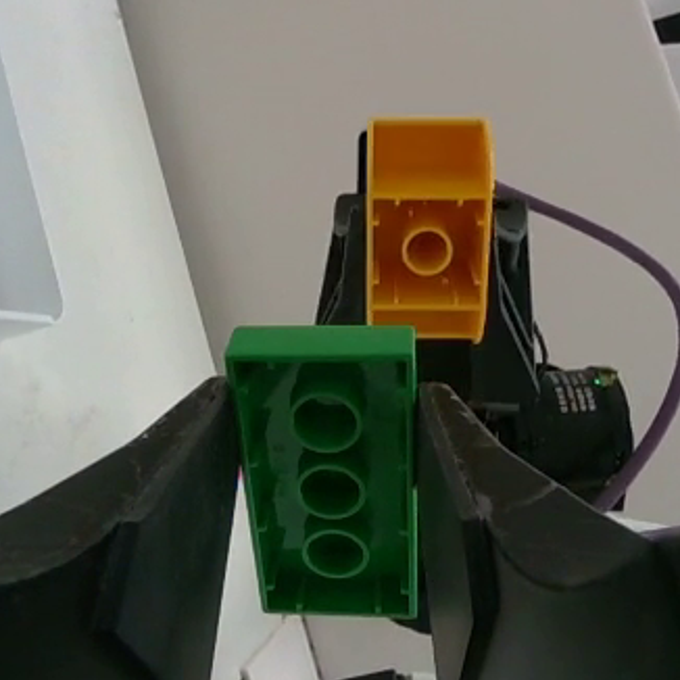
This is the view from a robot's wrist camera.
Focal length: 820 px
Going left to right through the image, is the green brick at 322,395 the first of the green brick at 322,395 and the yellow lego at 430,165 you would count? yes
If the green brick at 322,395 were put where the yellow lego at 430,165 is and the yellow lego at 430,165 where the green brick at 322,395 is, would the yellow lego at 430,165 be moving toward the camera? yes
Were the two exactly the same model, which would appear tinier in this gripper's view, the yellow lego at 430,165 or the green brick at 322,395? the yellow lego
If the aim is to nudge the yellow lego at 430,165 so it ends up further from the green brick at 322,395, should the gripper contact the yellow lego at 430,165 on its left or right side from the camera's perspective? left
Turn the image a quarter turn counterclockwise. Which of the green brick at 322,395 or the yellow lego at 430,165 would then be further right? the green brick
